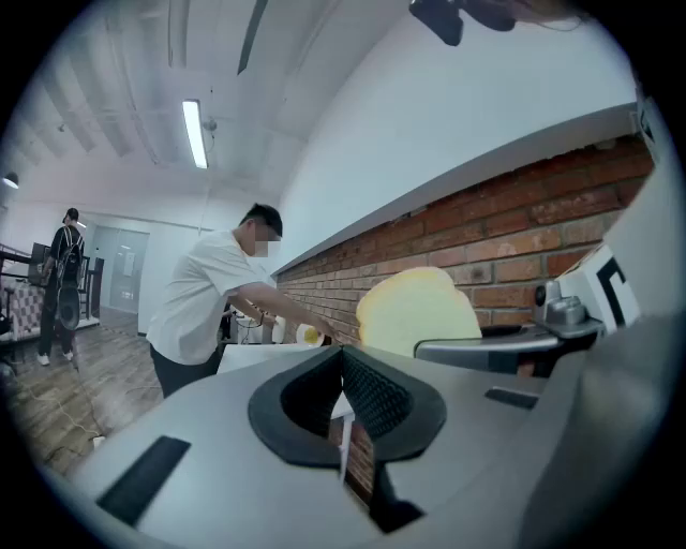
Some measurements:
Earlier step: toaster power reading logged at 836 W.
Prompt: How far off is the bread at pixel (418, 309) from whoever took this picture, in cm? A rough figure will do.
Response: 12 centimetres

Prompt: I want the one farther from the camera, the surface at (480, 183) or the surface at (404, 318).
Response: the surface at (480, 183)

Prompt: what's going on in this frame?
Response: A fisheye wrist view shows a gripper with black fingers in a room with a brick wall, with a man in a white T-shirt reaching over a work surface and another person standing in the background.

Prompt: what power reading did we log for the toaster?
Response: 836 W

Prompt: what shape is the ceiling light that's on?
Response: It's a long, narrow rectangle.

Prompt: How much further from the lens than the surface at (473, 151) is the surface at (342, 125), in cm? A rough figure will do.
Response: 63 centimetres

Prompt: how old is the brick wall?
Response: Can't tell from the photo.

